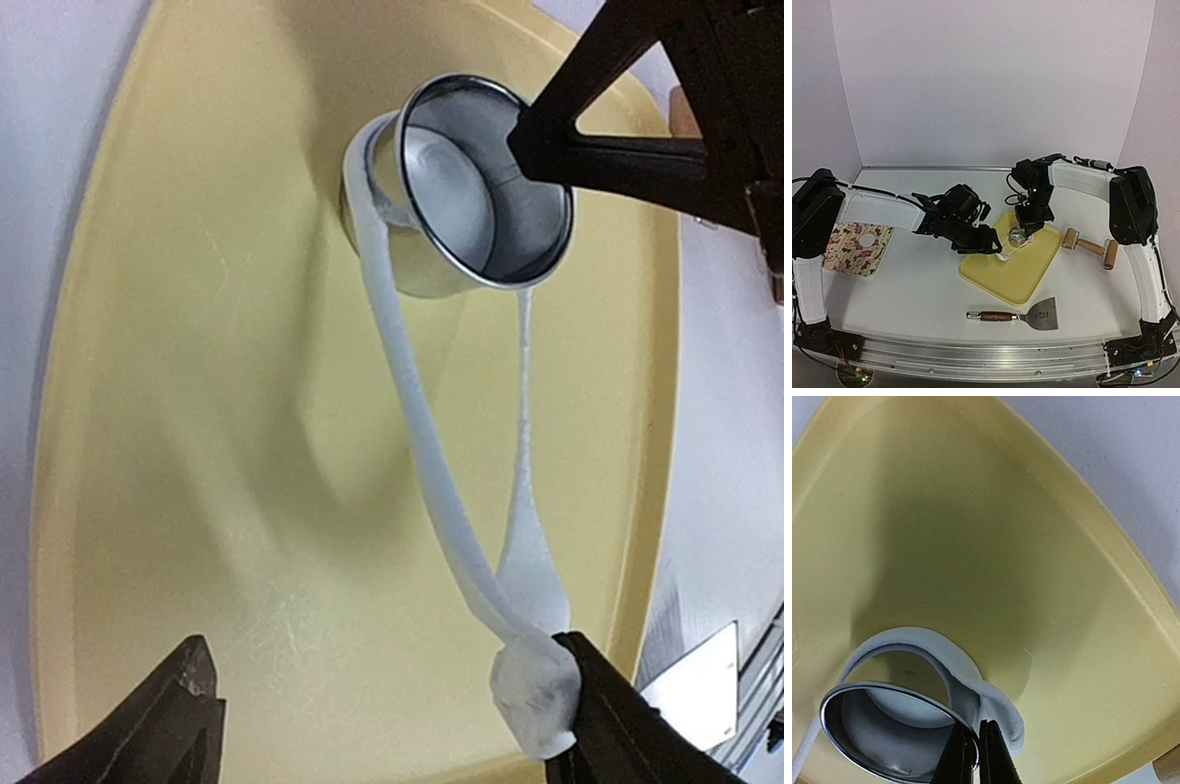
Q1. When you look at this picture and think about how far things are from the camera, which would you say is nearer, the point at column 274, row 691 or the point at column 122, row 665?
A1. the point at column 122, row 665

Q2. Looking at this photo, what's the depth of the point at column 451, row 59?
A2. 17.1 cm

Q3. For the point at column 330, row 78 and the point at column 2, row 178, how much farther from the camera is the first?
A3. 4.2 cm

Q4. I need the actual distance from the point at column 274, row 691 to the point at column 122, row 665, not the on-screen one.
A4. 4.3 cm

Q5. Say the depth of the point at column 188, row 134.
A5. 12.8 cm

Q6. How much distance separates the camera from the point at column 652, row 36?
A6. 9.0 cm

